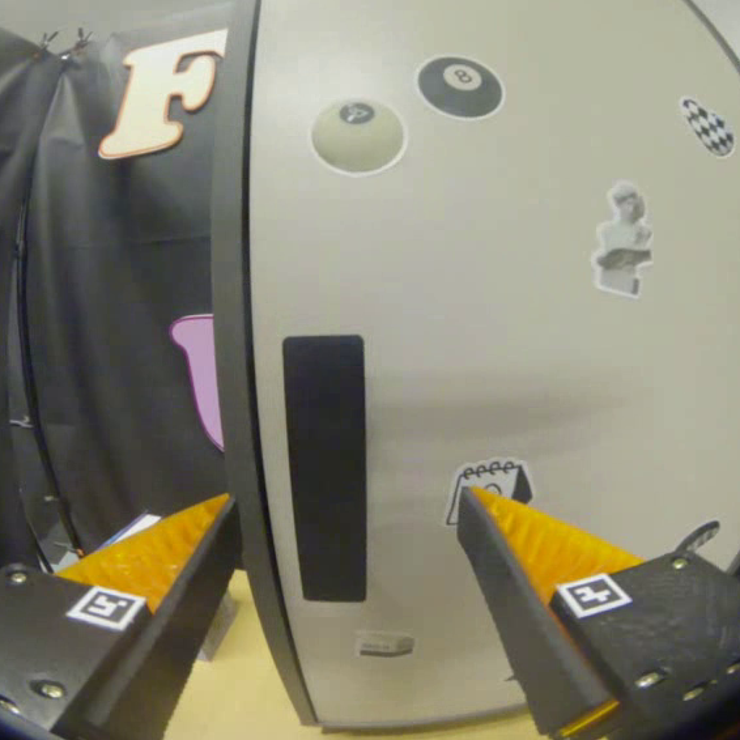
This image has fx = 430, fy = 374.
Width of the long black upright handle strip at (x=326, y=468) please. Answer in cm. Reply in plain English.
The width of the long black upright handle strip at (x=326, y=468) is 3.5 centimetres.
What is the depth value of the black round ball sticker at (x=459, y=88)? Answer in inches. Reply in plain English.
The black round ball sticker at (x=459, y=88) appears at a camera distance of 6.8 inches.
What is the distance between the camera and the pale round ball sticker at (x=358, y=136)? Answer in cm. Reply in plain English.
The pale round ball sticker at (x=358, y=136) appears at a camera distance of 17.7 centimetres.
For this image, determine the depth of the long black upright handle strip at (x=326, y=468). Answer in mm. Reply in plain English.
Seen from the camera, the long black upright handle strip at (x=326, y=468) lies at a depth of 186 millimetres.
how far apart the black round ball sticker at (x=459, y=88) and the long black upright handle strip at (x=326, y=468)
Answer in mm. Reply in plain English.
As the crow flies, the black round ball sticker at (x=459, y=88) to the long black upright handle strip at (x=326, y=468) is 219 millimetres.
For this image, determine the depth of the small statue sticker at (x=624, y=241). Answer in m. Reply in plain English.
The range from the camera to the small statue sticker at (x=624, y=241) is 0.176 metres.
